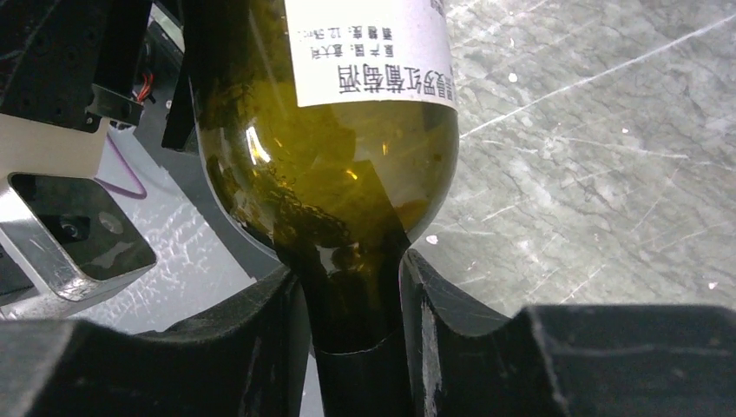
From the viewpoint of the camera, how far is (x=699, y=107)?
279 mm

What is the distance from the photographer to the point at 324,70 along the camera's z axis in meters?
0.096

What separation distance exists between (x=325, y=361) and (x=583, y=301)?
28.0cm

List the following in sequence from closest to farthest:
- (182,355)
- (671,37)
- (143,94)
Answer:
(182,355), (671,37), (143,94)

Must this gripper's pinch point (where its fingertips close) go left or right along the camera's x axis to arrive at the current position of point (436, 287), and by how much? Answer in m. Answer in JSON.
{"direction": "right", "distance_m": 0.022}

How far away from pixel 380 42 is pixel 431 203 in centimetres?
4.8

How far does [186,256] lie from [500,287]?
37.3 cm

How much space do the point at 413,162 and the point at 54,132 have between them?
11.4 cm

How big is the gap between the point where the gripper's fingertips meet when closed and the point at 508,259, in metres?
0.227

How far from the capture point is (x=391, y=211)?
10.6 centimetres

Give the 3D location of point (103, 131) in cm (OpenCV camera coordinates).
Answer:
(-9.9, -2.7, 13.6)

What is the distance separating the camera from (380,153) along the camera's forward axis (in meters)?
0.100

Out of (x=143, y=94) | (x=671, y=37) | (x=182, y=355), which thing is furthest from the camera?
(x=143, y=94)

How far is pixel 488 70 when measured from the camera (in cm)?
33.0

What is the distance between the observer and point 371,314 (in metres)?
0.112

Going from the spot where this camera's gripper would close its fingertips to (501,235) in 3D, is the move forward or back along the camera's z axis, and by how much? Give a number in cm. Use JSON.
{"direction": "forward", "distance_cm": 18.8}

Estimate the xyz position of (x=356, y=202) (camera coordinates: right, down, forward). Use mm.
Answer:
(-5, -1, 102)

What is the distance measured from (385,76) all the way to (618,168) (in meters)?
0.279

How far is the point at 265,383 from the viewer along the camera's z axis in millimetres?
75

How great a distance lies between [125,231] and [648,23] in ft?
1.211

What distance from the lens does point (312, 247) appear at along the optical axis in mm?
107

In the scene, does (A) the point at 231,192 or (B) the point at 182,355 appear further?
(A) the point at 231,192

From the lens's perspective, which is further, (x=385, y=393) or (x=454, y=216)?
(x=454, y=216)

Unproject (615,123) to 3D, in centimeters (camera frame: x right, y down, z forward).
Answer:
(19.3, -6.6, 29.9)

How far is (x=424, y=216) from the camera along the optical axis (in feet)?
0.378

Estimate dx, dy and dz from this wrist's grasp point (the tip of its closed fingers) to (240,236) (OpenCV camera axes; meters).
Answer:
(-0.149, 0.016, 0.285)

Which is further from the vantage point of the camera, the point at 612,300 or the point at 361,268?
the point at 612,300
